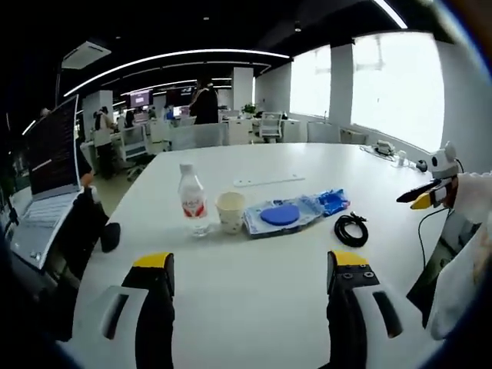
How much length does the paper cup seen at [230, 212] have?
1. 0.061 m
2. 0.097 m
2.

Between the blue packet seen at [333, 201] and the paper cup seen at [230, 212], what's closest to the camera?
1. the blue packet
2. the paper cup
2.

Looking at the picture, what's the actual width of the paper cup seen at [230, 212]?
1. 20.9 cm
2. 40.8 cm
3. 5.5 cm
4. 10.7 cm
3.

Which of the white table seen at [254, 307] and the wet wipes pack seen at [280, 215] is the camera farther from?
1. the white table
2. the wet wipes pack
2.

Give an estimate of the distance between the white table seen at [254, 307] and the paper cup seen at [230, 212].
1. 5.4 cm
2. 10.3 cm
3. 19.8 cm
3.

